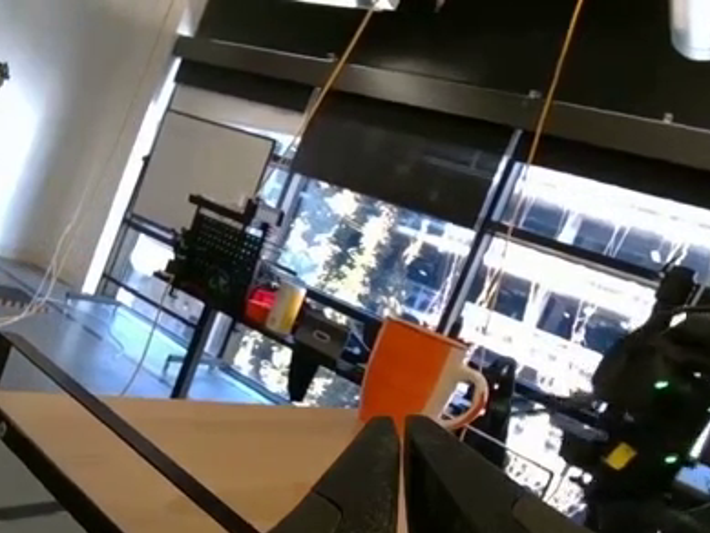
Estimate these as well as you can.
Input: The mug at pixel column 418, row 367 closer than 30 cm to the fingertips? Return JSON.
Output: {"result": false}
